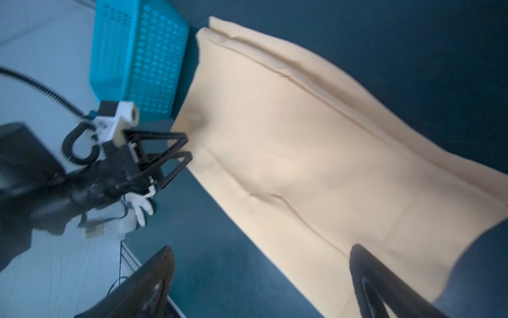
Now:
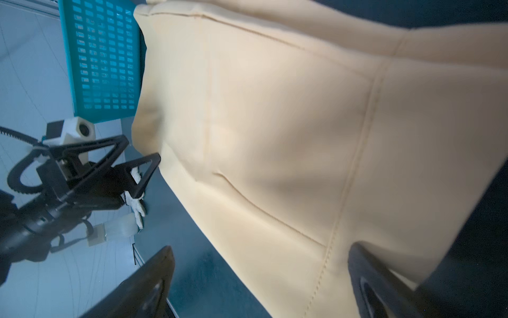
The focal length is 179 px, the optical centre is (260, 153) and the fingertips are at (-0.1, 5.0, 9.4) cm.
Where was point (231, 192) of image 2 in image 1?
[289, 213]
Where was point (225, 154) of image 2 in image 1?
[286, 182]
